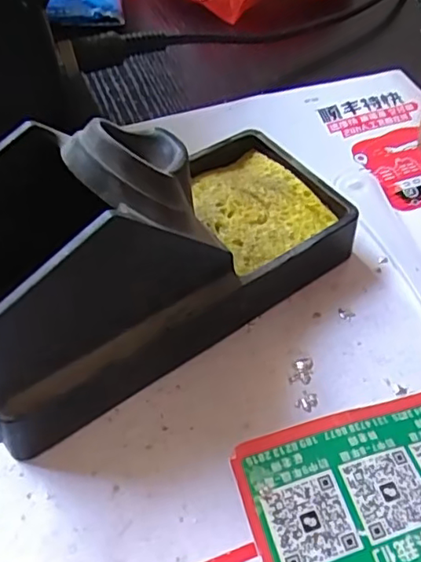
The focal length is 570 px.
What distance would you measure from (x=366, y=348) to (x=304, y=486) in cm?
6.2

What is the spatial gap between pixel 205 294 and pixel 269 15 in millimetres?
253

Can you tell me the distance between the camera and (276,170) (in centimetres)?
24.7

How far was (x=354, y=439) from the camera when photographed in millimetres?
181

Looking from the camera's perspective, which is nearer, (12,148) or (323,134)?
(12,148)

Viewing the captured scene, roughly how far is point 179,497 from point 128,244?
0.261 feet

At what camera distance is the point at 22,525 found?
17.4 centimetres

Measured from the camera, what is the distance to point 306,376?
204 millimetres

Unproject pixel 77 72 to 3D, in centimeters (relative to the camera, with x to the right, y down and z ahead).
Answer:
(-6.4, -10.1, 27.9)

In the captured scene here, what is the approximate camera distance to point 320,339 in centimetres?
21.4

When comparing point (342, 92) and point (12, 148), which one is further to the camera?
point (342, 92)

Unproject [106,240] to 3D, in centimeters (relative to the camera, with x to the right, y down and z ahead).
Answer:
(-2.8, -1.1, 15.7)

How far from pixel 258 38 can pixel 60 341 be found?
225mm

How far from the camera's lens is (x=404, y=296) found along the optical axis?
0.226 meters

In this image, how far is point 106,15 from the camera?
351 millimetres

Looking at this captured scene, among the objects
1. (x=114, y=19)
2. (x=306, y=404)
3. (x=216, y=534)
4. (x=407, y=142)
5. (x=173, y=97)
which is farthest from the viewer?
(x=114, y=19)

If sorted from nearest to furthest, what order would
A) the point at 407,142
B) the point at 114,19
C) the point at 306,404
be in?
the point at 306,404
the point at 407,142
the point at 114,19

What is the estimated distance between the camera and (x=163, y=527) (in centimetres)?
17.2

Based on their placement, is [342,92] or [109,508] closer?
[109,508]

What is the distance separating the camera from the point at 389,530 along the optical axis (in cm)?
16.5

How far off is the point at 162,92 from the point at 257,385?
0.193 metres

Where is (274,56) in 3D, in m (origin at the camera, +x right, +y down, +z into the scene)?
(0.040, -0.138, 0.349)
